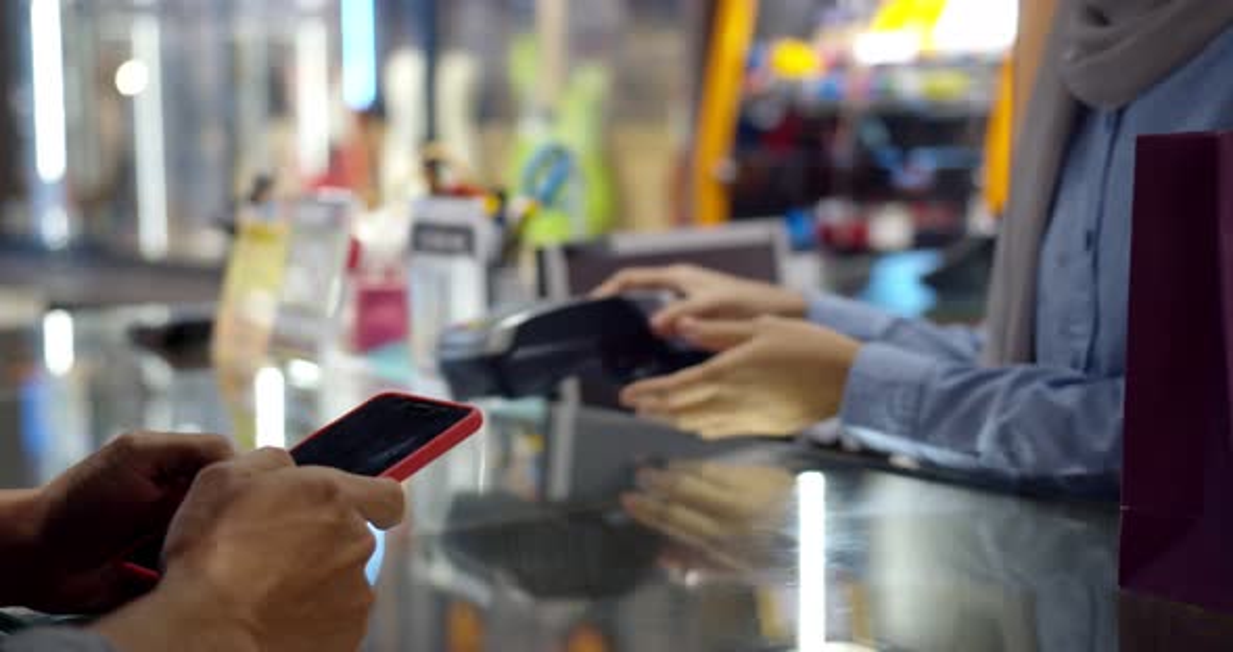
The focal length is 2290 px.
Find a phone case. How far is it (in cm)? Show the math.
Position in the image: (393, 471)
Endpoints: (126, 567), (481, 412)
Size in the image = √((481 - 126)² + (567 - 412)²) = 387 px
Real size ≈ 12.9 cm
Depth = focal length · real size / size in the image = 2290 · 12.9 / 387 = 76.3 cm
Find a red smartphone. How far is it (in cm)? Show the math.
Position in the image: (366, 448)
Endpoints: (124, 565), (471, 406)
Size in the image = √((471 - 124)² + (565 - 406)²) = 382 px
Real size ≈ 12.8 cm
Depth = focal length · real size / size in the image = 2290 · 12.8 / 382 = 76.7 cm
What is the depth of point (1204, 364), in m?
0.78
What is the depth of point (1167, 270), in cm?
78.6
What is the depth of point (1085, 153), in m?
0.94
